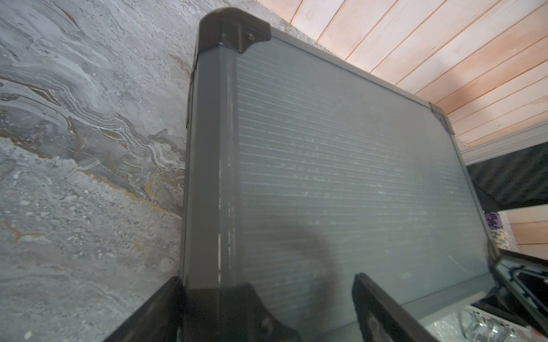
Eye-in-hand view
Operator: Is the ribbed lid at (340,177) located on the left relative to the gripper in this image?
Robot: No
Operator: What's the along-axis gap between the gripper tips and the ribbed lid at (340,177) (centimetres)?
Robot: Approx. 4.8 centimetres
